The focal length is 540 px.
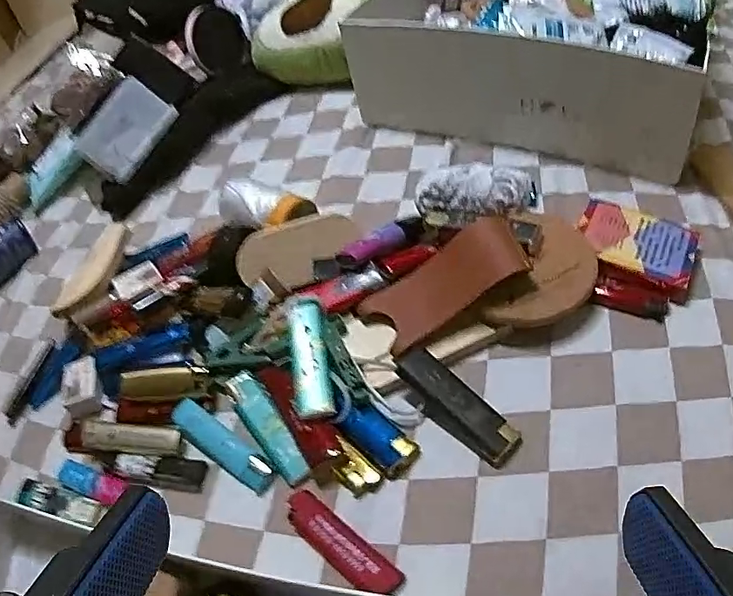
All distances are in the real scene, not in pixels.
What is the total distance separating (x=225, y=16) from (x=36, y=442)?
1.662ft

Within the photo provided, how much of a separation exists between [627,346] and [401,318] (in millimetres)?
142

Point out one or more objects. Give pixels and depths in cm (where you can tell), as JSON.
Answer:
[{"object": "grey box", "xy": [525, 94], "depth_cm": 39.7}, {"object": "white tray", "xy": [305, 594]}]

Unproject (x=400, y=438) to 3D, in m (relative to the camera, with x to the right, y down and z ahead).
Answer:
(0.018, 0.078, 0.293)

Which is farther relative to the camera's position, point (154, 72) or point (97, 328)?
point (154, 72)

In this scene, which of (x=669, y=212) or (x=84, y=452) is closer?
(x=84, y=452)

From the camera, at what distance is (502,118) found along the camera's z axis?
1.401ft

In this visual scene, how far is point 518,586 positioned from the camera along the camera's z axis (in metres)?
0.232

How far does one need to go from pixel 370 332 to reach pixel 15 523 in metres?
0.290

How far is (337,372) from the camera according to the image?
1.040 ft

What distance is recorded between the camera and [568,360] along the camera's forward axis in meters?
0.309

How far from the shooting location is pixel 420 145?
46.9 cm

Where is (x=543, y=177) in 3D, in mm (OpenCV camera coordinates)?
(144, -101, 418)

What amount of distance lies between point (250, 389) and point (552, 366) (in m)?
0.187

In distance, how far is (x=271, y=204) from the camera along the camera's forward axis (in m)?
0.402

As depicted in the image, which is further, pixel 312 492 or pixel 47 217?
pixel 47 217

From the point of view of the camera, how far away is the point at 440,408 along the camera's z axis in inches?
11.61

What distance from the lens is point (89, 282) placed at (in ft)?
1.309
